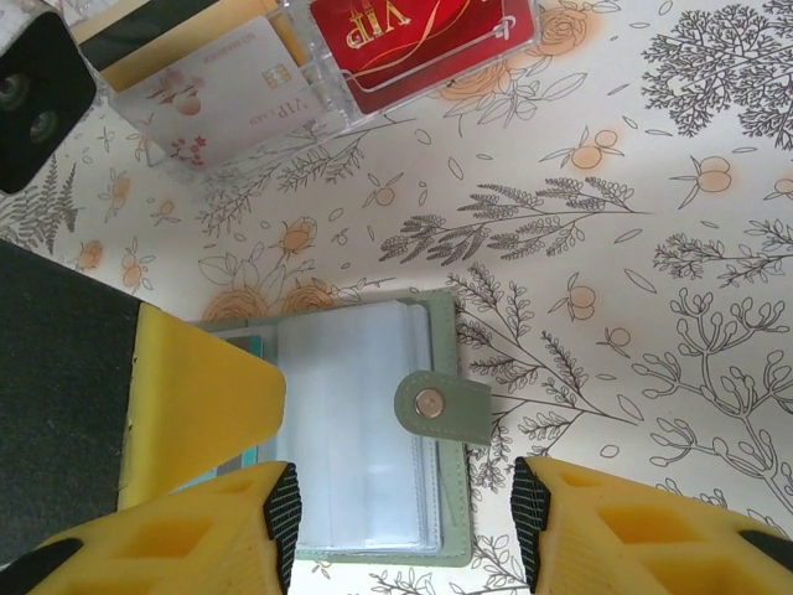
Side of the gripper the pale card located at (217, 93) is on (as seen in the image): left
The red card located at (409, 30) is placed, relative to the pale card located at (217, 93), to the right in this shot.
